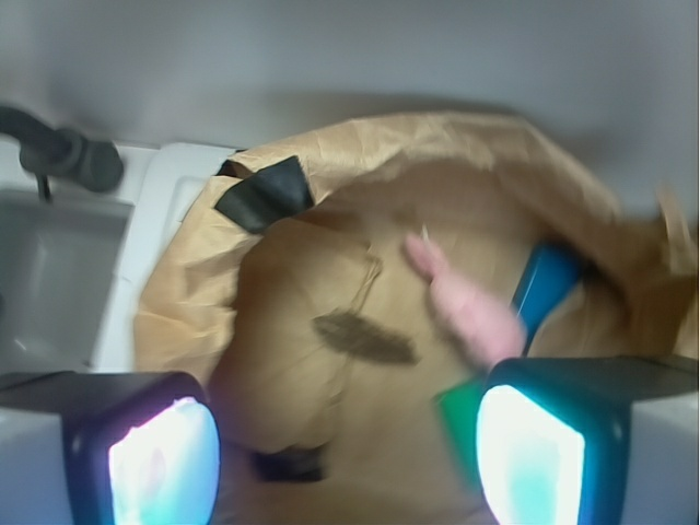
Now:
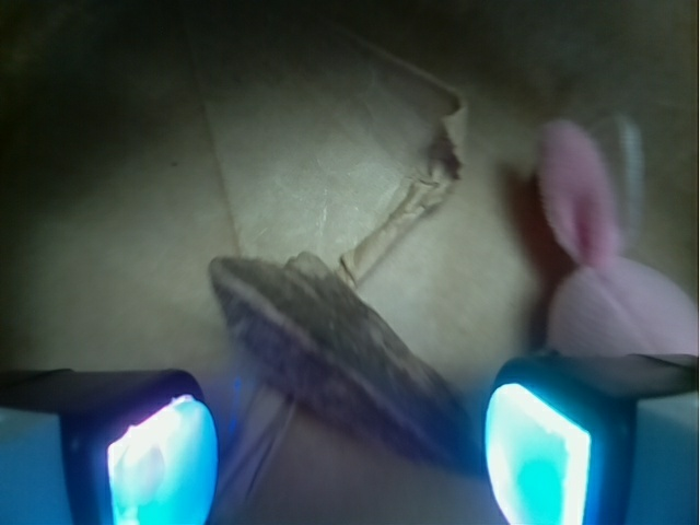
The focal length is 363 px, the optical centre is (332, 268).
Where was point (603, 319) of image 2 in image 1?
[436, 298]
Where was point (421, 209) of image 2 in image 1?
[372, 277]
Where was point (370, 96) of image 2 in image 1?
[342, 244]
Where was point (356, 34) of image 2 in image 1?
[330, 223]
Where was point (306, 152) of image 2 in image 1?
[327, 271]
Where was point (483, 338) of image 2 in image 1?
[412, 314]
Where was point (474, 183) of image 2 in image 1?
[390, 258]
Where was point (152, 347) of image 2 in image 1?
[300, 351]
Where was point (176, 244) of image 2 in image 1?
[296, 316]
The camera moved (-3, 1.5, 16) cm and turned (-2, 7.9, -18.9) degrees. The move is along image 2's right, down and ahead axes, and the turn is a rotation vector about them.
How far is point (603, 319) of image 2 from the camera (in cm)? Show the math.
In image 1: (436, 298)
Lens distortion: too large to triangulate
Estimated depth ≈ 7.1 cm
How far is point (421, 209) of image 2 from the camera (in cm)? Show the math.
In image 1: (372, 277)
Lens distortion: small
With the camera's turn undone = (372, 277) rotated by (2, -7.9, 18.9) degrees = (320, 269)
Parallax in x = 320 − 421 = -101 px
Pixels from centre = 320 − 332 = -12 px
Depth = (focal length × move right − pixels from centre × move ahead) / parallax = (363 × (-3) − (-12) × 16) / (-101) = (-1089 − (-192)) / (-101) = -897 / (-101) = 8.9 cm
